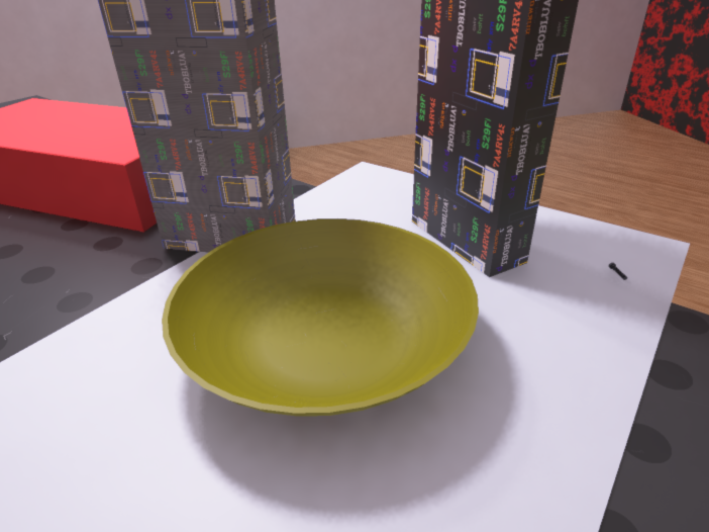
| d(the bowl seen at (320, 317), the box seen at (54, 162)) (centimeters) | 27.4 |
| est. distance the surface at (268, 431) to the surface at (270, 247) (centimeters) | 13.5 |
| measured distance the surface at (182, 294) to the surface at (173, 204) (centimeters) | 10.7 |
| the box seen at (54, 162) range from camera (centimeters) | 41.4 |
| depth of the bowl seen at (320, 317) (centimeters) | 31.5 |
